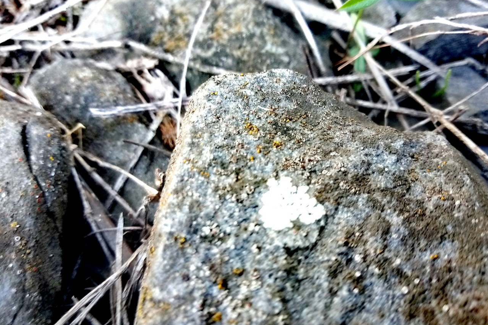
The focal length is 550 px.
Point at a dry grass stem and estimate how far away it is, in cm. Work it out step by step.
Location: (120, 171)
Edge pixels: (77, 149), (158, 193)
Size in the image = √((158 − 77)² + (193 − 149)²) = 92 px
True size ≈ 3.1 cm
Depth = focal length × true size / size in the image = 550 × 3.1 / 92 = 18.5 cm
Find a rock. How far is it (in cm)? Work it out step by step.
Location: (217, 33)
Edge pixels: (89, 5), (302, 51)
Size in the image = √((302 − 89)² + (51 − 5)²) = 218 px
True size ≈ 8.5 cm
Depth = focal length × true size / size in the image = 550 × 8.5 / 218 = 21.4 cm
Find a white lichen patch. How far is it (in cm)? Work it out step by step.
Location: (288, 204)
Edge pixels: (260, 200), (324, 209)
Size in the image = √((324 − 260)² + (209 − 200)²) = 65 px
True size ≈ 1.6 cm
Depth = focal length × true size / size in the image = 550 × 1.6 / 65 = 13.5 cm
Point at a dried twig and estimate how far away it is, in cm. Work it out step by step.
Location: (187, 62)
Edge pixels: (176, 133), (208, 0)
Size in the image = √((208 − 176)² + (133 − 0)²) = 137 px
True size ≈ 5.1 cm
Depth = focal length × true size / size in the image = 550 × 5.1 / 137 = 20.5 cm
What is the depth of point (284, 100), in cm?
15.9
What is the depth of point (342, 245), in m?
0.137
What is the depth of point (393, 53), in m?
0.226
